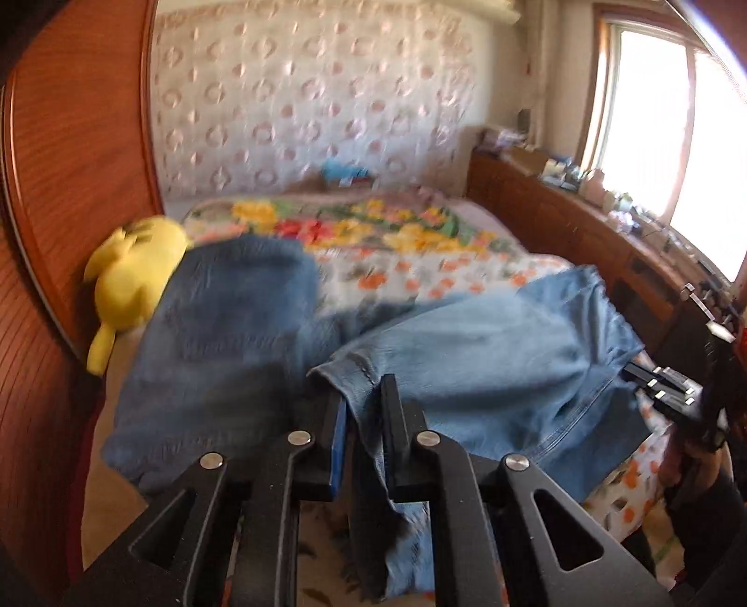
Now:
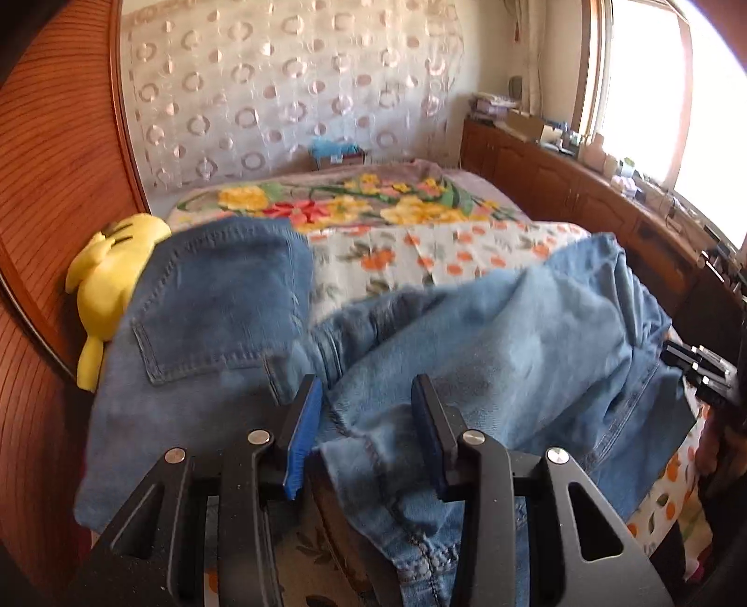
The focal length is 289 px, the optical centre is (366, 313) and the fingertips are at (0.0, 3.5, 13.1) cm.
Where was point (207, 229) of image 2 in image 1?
[233, 244]
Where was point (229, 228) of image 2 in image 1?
[252, 245]
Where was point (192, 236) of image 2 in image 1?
[221, 249]
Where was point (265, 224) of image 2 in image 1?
[282, 244]
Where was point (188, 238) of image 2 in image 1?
[217, 250]
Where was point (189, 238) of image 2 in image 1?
[218, 250]
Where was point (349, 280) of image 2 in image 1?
[347, 295]
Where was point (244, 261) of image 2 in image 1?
[264, 273]
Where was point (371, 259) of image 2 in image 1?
[367, 280]
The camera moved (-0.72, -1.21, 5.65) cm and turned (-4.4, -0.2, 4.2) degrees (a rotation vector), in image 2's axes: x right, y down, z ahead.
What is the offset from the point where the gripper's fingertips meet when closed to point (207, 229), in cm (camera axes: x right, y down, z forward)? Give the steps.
Match in image 1: (233, 244)
Lens distortion: too large to triangulate
Depth ≈ 21.7 cm
Right of the camera ≈ -13.8 cm
Down from the camera ≈ -7.4 cm
Offset = (right, down, depth) - fingertips = (-13.8, -7.4, 21.7) - (0.0, 3.5, 13.1) = (-13.8, -10.9, 8.6) cm
Between the fingers? no
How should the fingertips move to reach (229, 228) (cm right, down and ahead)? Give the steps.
Match in image 1: (252, 245)
Lens distortion: too large to triangulate
Depth ≈ 22.1 cm
Right of the camera ≈ -11.7 cm
Down from the camera ≈ -7.4 cm
Offset = (right, down, depth) - fingertips = (-11.7, -7.4, 22.1) - (0.0, 3.5, 13.1) = (-11.7, -10.9, 9.0) cm
Between the fingers? no
